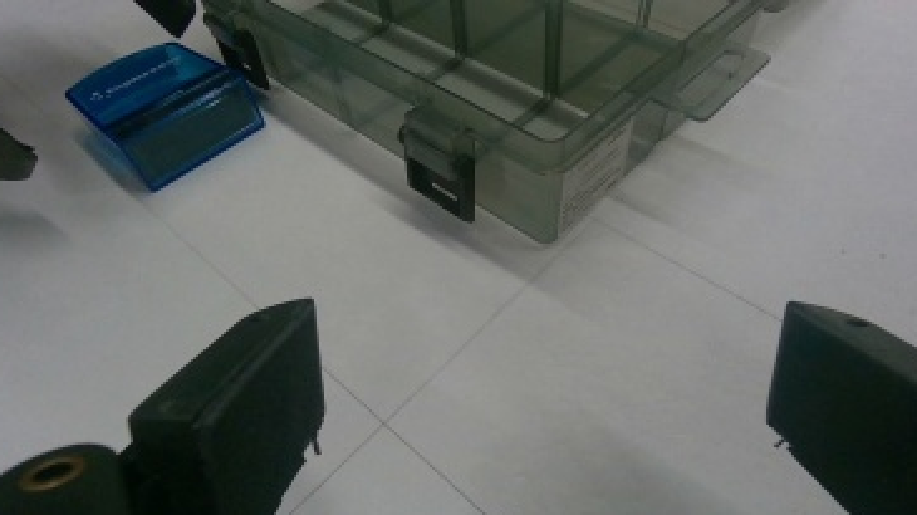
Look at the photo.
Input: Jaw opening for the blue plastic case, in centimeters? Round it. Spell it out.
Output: five centimetres
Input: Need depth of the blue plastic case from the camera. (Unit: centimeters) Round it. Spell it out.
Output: twenty centimetres
